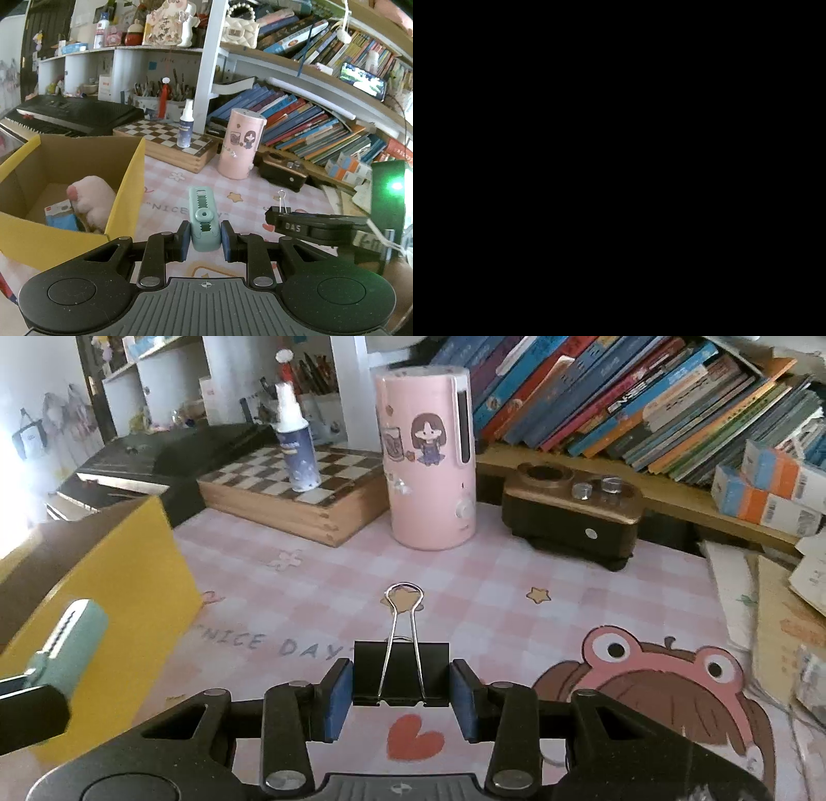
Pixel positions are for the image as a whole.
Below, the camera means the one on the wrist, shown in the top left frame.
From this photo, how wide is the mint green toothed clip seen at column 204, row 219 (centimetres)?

Around 2.0 cm across.

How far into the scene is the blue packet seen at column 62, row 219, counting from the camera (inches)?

8.2 in or so.

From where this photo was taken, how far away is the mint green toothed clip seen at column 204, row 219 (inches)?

Somewhere near 5.2 in.

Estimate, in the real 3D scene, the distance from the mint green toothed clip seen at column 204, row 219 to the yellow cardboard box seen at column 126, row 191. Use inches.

Estimated: 4.9 in.

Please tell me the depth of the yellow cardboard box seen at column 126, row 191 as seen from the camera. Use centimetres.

The yellow cardboard box seen at column 126, row 191 sits about 21.4 cm away.

